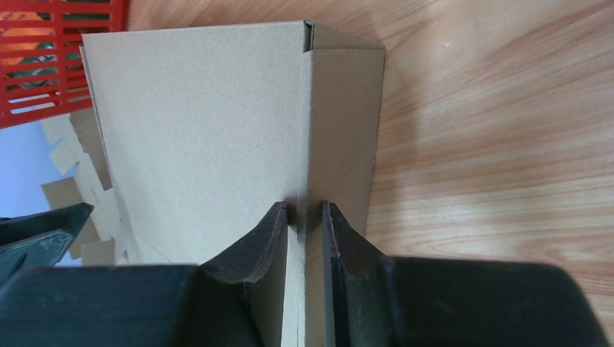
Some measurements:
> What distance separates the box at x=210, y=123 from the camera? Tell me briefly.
The box at x=210, y=123 appears at a camera distance of 6.3 inches.
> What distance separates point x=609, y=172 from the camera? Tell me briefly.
Point x=609, y=172 appears at a camera distance of 4.4 inches.
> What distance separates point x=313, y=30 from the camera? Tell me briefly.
Point x=313, y=30 appears at a camera distance of 4.3 inches.
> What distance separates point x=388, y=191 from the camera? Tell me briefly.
Point x=388, y=191 appears at a camera distance of 6.9 inches.
